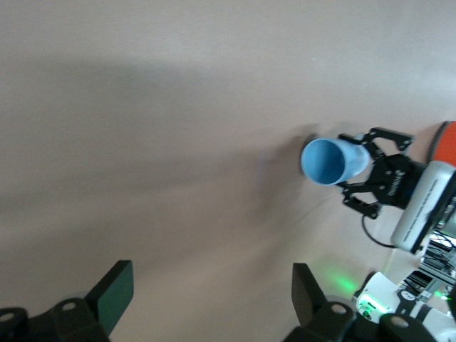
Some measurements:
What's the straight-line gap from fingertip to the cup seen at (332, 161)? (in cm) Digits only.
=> 38.9
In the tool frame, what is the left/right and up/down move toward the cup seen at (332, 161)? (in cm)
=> right 19.2 and up 5.6
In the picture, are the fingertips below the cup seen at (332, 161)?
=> yes
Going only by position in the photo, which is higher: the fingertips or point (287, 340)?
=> the fingertips
